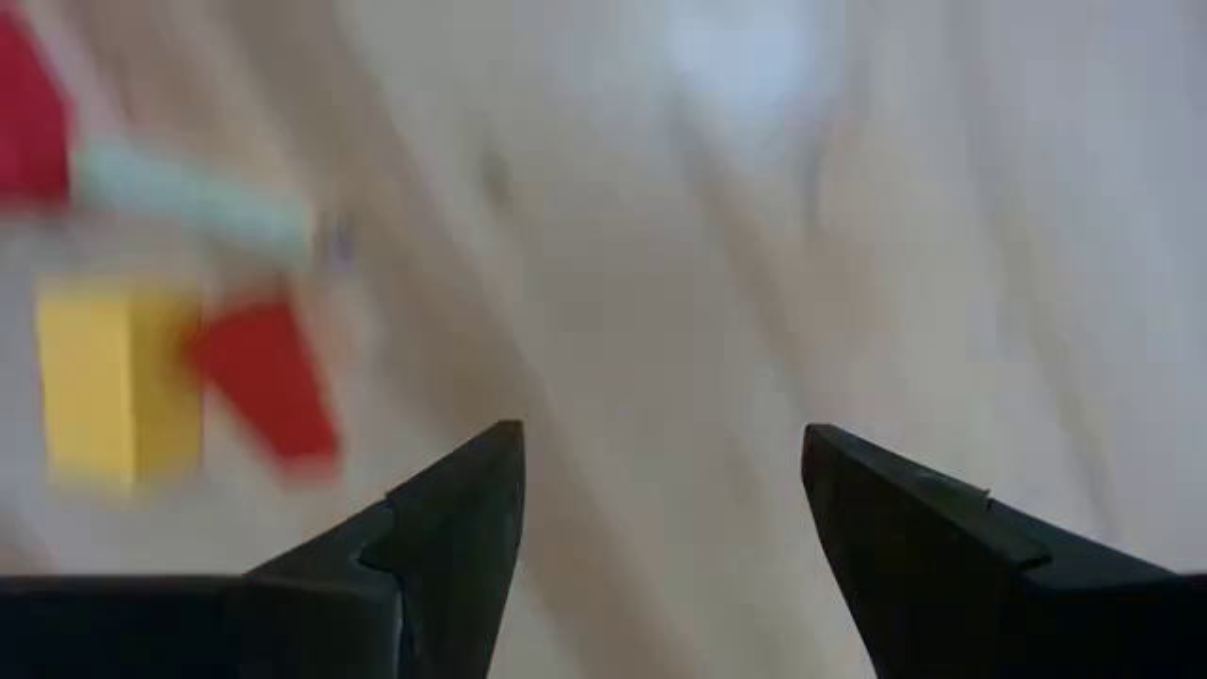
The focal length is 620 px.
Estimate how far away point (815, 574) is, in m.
0.20
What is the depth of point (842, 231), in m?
0.18
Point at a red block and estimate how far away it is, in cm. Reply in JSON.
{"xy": [266, 380], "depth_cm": 19.6}
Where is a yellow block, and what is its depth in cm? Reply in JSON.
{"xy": [114, 380], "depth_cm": 18.3}
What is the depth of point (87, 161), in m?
0.17
